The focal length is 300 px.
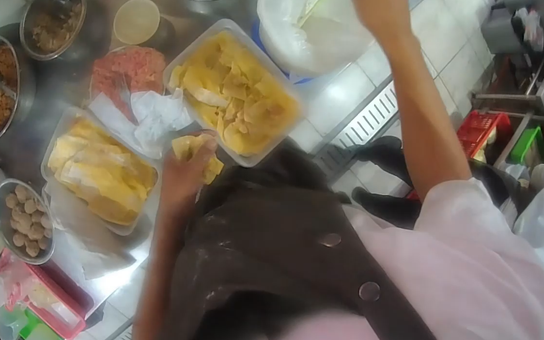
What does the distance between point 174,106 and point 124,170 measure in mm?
187

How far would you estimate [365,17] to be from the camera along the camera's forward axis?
31.9 cm

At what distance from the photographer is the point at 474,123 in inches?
57.35

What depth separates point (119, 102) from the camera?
0.488 metres

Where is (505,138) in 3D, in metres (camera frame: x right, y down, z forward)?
(1.357, -0.162, 1.335)

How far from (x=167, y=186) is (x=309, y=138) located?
112.7cm

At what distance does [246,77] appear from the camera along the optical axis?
529 mm

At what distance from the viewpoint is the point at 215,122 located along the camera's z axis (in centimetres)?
54.4

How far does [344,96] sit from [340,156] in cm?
33.4

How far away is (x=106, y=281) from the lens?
2.072ft

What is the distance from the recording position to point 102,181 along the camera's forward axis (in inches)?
20.00

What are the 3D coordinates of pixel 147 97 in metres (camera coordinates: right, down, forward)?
(-0.204, -0.117, 0.448)

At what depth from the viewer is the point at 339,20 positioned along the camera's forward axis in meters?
0.426

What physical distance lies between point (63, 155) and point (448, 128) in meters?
0.672

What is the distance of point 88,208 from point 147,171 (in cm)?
15.1

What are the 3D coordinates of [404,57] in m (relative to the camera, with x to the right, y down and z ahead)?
(0.162, -0.137, 0.321)

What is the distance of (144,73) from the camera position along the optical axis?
18.02 inches

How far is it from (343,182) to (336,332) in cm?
165.5
